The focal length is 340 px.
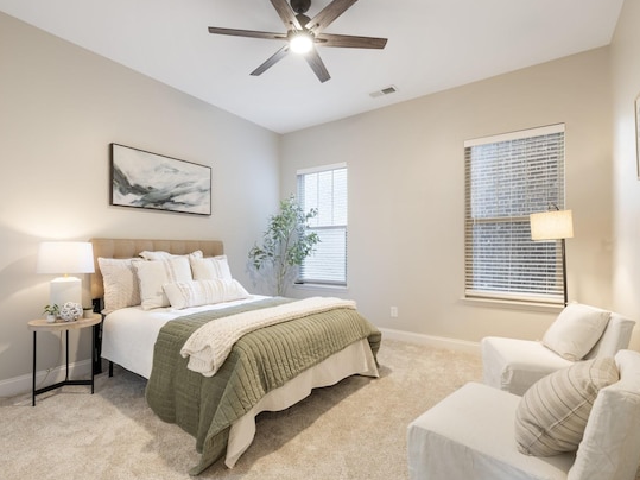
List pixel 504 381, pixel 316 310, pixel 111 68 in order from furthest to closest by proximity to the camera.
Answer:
pixel 111 68
pixel 316 310
pixel 504 381

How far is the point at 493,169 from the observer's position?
3.61 m

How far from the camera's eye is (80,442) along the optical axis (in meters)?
1.89

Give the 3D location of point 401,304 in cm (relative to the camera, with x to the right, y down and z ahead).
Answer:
(96, 77, 407)

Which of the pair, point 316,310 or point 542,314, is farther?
point 542,314

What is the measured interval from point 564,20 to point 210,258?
145 inches

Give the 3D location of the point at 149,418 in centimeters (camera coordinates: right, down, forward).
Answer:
(-113, 118, 218)

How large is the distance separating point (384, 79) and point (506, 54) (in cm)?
109

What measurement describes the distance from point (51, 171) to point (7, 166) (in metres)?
0.29

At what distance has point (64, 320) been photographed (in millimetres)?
2421

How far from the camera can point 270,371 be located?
197 cm

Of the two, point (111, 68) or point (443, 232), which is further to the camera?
point (443, 232)

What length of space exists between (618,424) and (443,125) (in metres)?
3.41

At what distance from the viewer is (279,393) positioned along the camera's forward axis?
6.87 ft

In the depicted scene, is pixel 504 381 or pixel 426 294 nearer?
pixel 504 381

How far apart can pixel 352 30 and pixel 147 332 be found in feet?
9.22

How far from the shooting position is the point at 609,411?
972mm

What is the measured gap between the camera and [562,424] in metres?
1.13

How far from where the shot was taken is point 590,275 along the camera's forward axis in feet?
10.2

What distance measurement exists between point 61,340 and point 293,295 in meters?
2.88

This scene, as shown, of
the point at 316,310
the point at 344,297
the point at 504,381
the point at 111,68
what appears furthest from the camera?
the point at 344,297

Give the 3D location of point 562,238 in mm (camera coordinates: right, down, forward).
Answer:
(1915, -12, 2809)

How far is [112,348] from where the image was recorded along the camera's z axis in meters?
2.67
